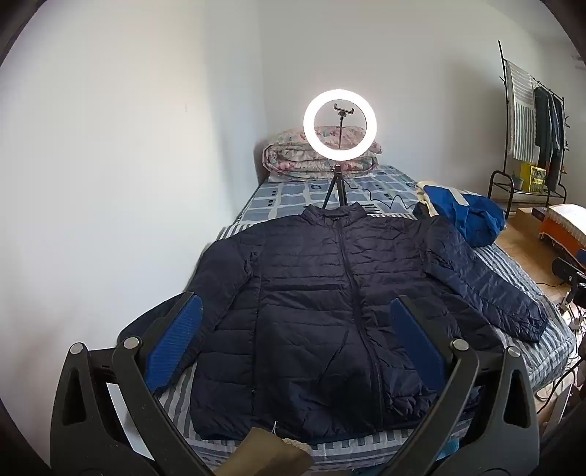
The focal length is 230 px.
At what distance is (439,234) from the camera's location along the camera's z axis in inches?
20.43

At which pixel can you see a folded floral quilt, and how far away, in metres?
(293, 157), 1.363 metres

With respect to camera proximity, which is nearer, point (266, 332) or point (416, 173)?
point (266, 332)

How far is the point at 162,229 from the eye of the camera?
0.465 m

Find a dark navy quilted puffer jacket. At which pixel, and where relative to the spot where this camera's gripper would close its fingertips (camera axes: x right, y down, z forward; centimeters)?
(322,289), offset (6.3, 9.1, 36.1)

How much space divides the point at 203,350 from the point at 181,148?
1.655 ft

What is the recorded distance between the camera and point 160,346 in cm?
7.0

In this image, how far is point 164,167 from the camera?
46.5 cm

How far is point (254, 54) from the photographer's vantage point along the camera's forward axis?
1169 millimetres

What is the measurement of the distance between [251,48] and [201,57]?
0.829 m

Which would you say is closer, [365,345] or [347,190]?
[365,345]

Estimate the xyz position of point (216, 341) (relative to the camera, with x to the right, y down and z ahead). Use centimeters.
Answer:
(-15.1, 21.0, 38.4)

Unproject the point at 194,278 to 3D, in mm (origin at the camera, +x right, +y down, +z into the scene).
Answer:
(-267, 119, 554)

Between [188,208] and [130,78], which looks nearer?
[130,78]

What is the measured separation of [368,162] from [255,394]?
138.8 cm

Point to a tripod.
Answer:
[339,125]

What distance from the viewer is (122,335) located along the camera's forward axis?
295 mm

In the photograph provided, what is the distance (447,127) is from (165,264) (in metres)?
2.197

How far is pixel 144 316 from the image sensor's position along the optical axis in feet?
1.180

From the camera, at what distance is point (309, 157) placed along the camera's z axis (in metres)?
1.363
